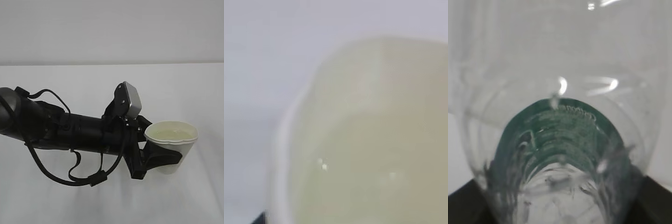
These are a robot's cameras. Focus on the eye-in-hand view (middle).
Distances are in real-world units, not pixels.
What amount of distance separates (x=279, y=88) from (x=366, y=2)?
0.181 meters

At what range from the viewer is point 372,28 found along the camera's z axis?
437mm

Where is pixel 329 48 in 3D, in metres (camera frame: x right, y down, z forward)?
(-0.006, -0.057, 0.403)

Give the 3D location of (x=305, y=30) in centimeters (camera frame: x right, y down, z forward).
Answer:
(-2.8, -7.5, 42.2)

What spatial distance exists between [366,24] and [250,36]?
0.112 metres

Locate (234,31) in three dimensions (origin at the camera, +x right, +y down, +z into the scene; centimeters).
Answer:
(-8.8, -7.1, 41.0)

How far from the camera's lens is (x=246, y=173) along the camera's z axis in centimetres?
28.0

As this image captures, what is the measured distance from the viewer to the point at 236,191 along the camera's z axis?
26.9 cm

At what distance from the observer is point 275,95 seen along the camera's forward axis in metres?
0.342

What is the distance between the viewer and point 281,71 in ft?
1.208

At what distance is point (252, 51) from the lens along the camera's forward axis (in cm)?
38.7

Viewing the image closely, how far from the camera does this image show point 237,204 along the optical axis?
0.261 m

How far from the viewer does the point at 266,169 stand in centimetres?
28.4

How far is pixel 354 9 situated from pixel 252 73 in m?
0.153

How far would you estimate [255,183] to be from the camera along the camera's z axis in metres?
0.274
